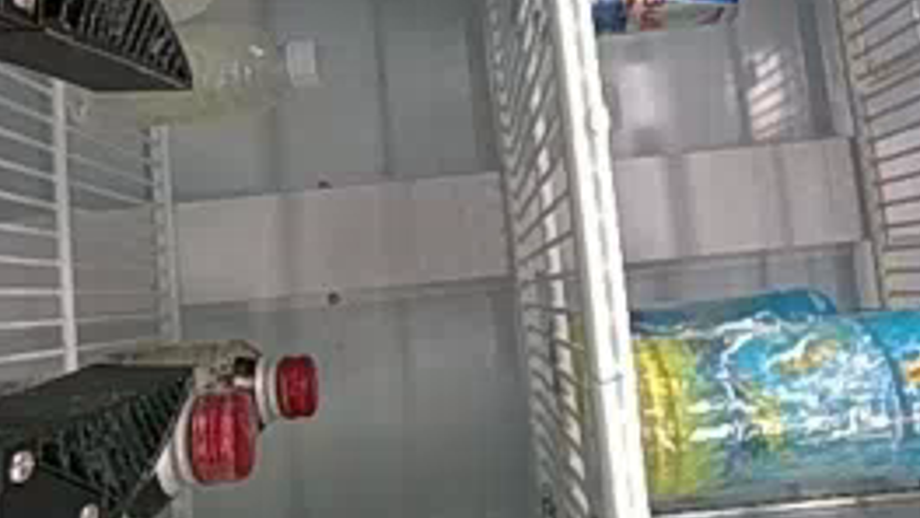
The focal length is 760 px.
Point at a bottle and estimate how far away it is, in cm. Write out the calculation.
Pixel: (841, 397)
Edges: (872, 318), (883, 475)
Apparent size = sqrt((883 - 872)^2 + (475 - 318)^2) = 157 px
Real size ≈ 6.2 cm
Distance = focal length * real size / apparent size = 760 * 6.2 / 157 = 30.0 cm
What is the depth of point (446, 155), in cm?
63.1
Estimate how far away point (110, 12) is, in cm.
14.9
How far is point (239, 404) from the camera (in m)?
0.322
